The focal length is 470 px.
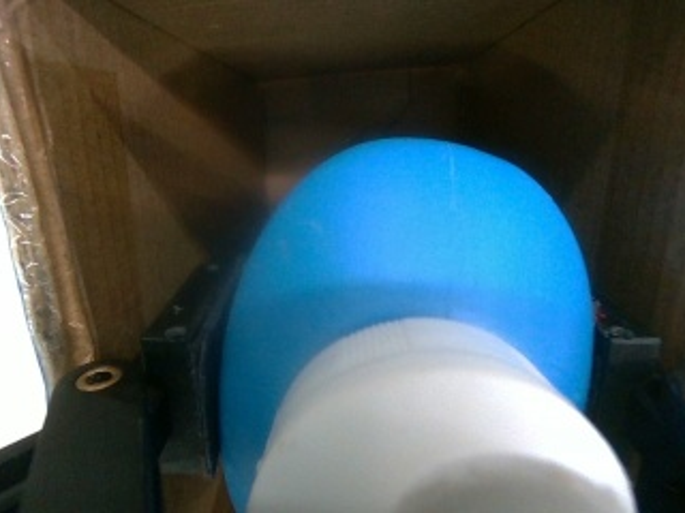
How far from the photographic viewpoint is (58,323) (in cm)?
6.1

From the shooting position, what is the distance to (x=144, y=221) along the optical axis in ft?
0.265

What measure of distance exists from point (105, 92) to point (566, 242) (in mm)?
76

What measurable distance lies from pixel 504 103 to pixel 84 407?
0.466 feet

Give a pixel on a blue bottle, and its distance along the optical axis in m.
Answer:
(412, 278), 0.069 m

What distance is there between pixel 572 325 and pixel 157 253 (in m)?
0.072

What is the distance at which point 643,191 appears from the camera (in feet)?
0.224

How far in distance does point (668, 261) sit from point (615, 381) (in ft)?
0.065

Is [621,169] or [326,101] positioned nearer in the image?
[621,169]

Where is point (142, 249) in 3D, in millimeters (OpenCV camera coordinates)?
(-35, -1, 80)

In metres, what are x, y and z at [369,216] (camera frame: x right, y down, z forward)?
(0.004, -0.006, 0.070)

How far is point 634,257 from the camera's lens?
71 millimetres

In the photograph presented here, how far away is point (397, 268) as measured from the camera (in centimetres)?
6.9

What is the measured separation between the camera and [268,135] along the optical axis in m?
0.218

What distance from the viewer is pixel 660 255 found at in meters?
0.066

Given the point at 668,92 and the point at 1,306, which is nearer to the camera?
the point at 668,92

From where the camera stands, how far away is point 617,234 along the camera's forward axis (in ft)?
0.248

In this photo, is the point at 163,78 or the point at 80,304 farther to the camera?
the point at 163,78
